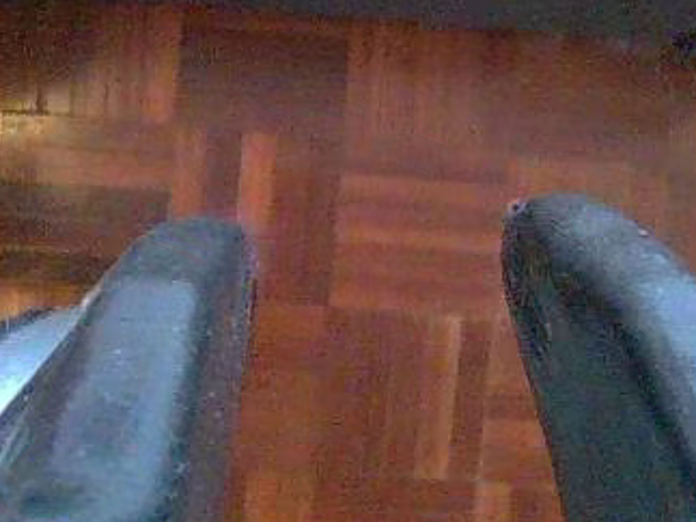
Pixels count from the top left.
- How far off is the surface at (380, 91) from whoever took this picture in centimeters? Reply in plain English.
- I'd estimate 68.2 cm.
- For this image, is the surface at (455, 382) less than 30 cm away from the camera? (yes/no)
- No
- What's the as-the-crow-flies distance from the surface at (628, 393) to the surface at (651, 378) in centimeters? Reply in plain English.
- Roughly 0.3 cm in a straight line.
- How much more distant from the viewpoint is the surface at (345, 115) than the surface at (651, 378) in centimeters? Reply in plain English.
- The surface at (345, 115) is 61.9 cm farther back.
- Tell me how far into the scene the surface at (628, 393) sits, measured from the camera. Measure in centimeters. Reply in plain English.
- Roughly 6.7 cm from the viewpoint.
